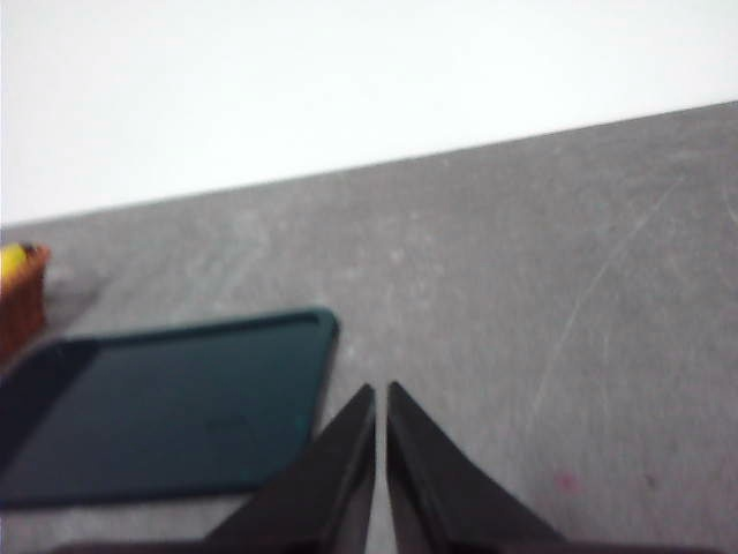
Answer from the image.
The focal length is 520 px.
Along where the gripper points, the separation between its tips and the dark tray located at (x=160, y=404) is 20 cm.
Lining up the fingers on the dark tray located at (x=160, y=404) means moving them 15 cm left and 14 cm down.
